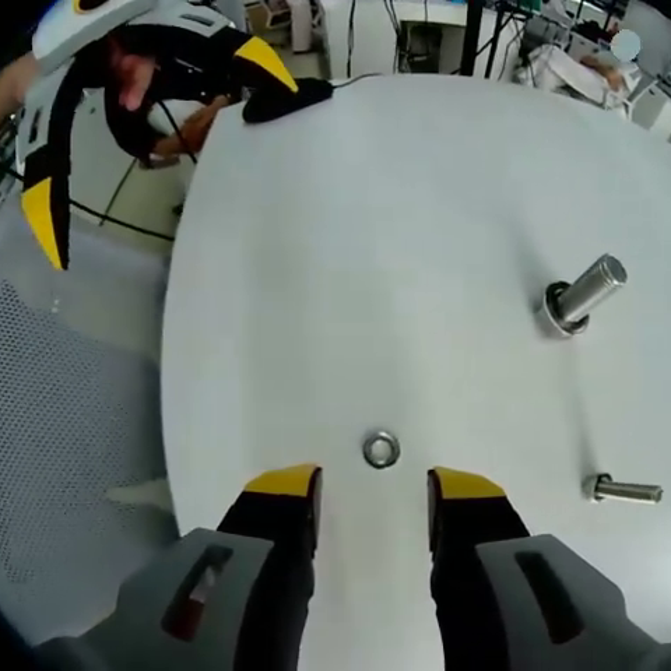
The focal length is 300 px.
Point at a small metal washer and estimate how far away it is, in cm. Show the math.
Pixel: (376, 439)
Edge pixels: (362, 450), (400, 450)
Apparent size = 400 − 362 = 38 px
Real size ≈ 1.9 cm
Depth = focal length × real size / apparent size = 300 × 1.9 / 38 = 15.0 cm
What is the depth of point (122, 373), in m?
0.162
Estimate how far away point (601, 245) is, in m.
0.179
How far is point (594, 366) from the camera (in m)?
0.151
